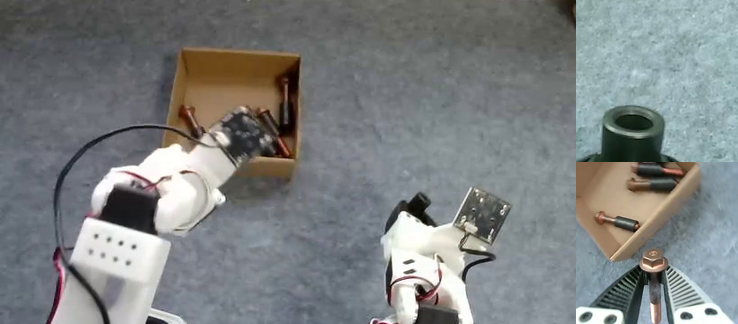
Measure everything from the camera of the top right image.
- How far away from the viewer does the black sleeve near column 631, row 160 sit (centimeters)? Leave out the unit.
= 10.7
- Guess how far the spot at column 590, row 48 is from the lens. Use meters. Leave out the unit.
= 0.216
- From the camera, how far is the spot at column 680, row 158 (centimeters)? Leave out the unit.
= 17.2
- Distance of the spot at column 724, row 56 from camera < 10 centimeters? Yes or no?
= no
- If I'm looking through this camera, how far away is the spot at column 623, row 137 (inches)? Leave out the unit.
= 4.1
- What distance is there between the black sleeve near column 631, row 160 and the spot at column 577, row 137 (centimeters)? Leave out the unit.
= 9.0
